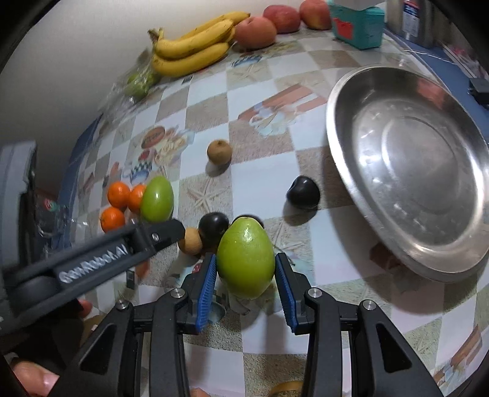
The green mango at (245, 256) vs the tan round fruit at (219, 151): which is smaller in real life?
tan round fruit

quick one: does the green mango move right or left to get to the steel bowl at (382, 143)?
right

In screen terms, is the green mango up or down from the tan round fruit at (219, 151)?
down

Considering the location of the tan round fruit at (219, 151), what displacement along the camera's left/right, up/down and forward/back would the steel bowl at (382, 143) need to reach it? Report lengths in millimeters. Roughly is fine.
left: 158; down: 8; forward: 34

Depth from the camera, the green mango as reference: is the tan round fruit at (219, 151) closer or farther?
farther

